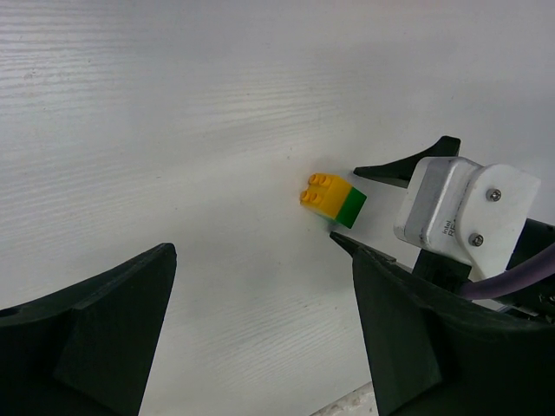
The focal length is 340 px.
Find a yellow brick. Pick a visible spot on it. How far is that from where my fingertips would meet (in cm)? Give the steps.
Where the fingertips would meet: pixel (261, 251), depth ≈ 14.9 cm
Yellow brick: pixel (324, 197), depth ≈ 27.3 cm
Ahead = object depth − fingertip depth = 27.3 − 14.9 = 12.4 cm
Right of the fingertips ≈ 4.6 cm
Down from the fingertips ≈ -3.0 cm
Distance = √(ahead² + right² + down²) = √(12.4² + 4.6² + (-3.0)²) = 13.6 cm
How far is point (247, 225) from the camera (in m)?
0.278
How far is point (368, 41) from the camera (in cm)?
30.1
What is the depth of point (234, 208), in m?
0.271
